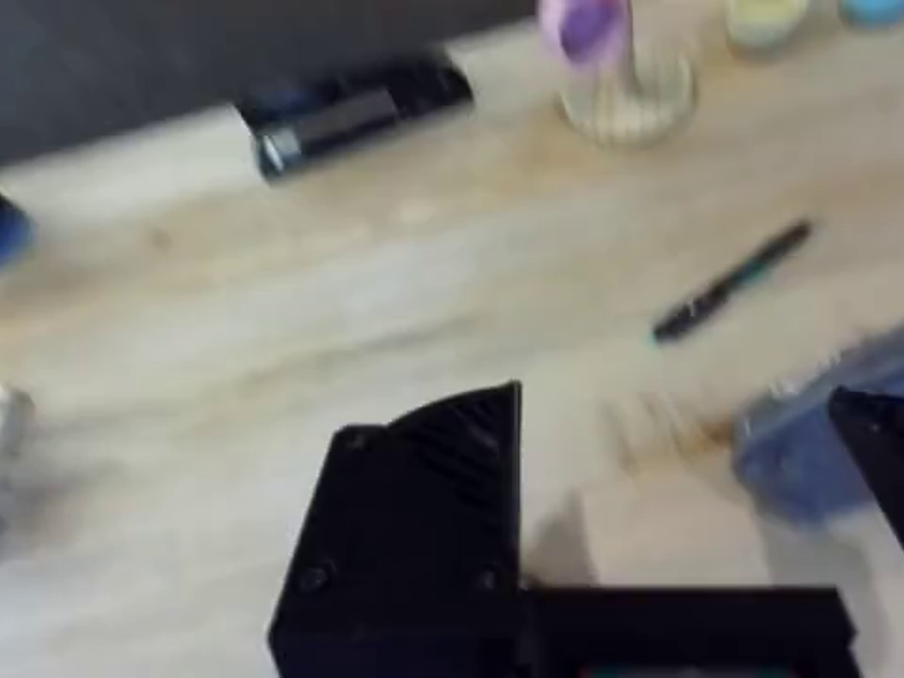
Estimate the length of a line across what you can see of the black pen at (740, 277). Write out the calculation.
Physical size ≈ 13.1 cm
Edge pixels: (655, 339), (811, 227)
Size in the image = √((811 − 655)² + (339 − 227)²) = 192 px
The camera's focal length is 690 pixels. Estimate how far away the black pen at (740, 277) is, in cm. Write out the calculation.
Distance = focal length × physical size / size in the image = 690 × 13.1 / 192 = 47.1 cm
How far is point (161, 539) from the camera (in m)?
0.440
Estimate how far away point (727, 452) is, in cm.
40.5
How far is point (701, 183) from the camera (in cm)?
49.1
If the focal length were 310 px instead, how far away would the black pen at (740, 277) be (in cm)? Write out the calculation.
Distance = focal length × physical size / size in the image = 310 × 13.1 / 192 = 21.2 cm
